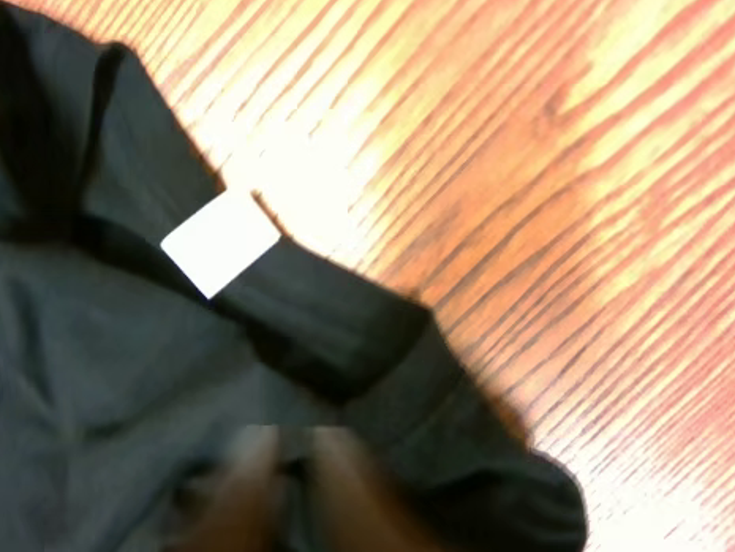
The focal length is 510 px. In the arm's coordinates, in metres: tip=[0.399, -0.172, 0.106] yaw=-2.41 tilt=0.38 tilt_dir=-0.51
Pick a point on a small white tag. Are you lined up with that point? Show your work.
Small white tag: pixel (218, 242)
Going straight down, the gripper lands at: (327, 337)
Offset right in the image ~ -0.042 m
Offset up in the image ~ 0.035 m
Image right, in the arm's axes = (cos(yaw), sin(yaw)) = (cos(-2.41), sin(-2.41)) = (-0.744, -0.668)
Image up, in the arm's axes = (-sin(yaw), cos(yaw)) = (0.668, -0.744)
Move = offset right * image right + offset up * image up = -0.042 * (-0.744, -0.668) + 0.035 * (0.668, -0.744) = (0.055, 0.002) m
Target = tip + move = (0.399, -0.172) + (0.055, 0.002) = (0.454, -0.170) m
Length of the move = sqrt(0.055**2 + 0.002**2) = 0.055 m
Lined up (within 0.02 m)? 0.055 >= 0.02, so no
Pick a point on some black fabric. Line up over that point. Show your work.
Black fabric: pixel (29, 385)
Going straight down, the gripper lands at: (327, 337)
Offset right in the image ~ -0.119 m
Offset up in the image ~ -0.021 m
Image right, in the arm's axes = (cos(yaw), sin(yaw)) = (cos(-2.41), sin(-2.41)) = (-0.744, -0.668)
Image up, in the arm's axes = (-sin(yaw), cos(yaw)) = (0.668, -0.744)
Move = offset right * image right + offset up * image up = -0.119 * (-0.744, -0.668) + (-0.021) * (0.668, -0.744) = (0.075, 0.095) m
Target = tip + move = (0.399, -0.172) + (0.075, 0.095) = (0.474, -0.077) m
Length of the move = sqrt(0.075**2 + 0.095**2) = 0.121 m
Lined up before the move (within 0.02 m)? 0.121 >= 0.02, so no
